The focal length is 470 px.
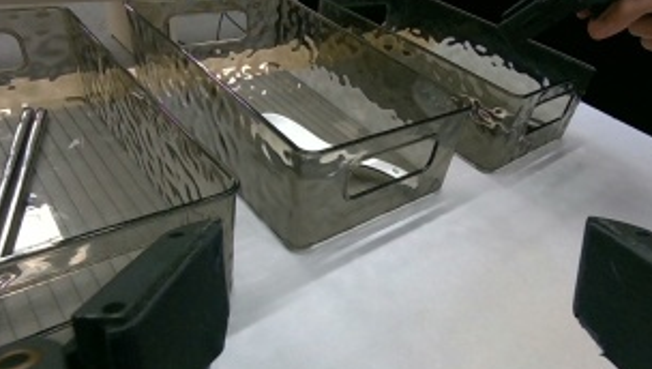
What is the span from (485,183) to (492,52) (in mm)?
207

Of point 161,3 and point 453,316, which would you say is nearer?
point 453,316

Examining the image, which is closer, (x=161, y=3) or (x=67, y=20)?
(x=67, y=20)

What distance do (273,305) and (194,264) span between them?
18.8cm

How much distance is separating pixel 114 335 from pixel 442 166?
31.3cm

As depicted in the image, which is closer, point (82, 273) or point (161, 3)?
point (82, 273)

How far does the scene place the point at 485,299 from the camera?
286 millimetres

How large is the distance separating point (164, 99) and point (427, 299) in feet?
0.866

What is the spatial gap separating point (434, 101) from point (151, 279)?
1.046ft

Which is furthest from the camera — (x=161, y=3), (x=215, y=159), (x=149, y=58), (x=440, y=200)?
(x=161, y=3)

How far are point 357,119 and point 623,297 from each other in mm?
374

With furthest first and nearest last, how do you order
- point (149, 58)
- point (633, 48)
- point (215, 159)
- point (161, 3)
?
point (633, 48), point (161, 3), point (149, 58), point (215, 159)

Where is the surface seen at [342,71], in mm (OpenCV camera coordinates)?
(17, -106, 446)

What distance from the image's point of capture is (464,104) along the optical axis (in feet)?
1.103

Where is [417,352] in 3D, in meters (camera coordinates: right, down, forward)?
(0.050, 0.093, 0.247)

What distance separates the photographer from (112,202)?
0.311m

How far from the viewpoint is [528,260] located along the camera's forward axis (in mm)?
321

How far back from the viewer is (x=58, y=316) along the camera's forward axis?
238mm

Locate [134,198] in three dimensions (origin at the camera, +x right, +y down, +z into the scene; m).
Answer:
(-0.125, 0.010, 0.316)

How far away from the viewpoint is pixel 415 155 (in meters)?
0.351

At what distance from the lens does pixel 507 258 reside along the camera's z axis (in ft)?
1.052

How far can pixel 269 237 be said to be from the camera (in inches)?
12.08

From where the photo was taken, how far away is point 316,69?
0.478 meters
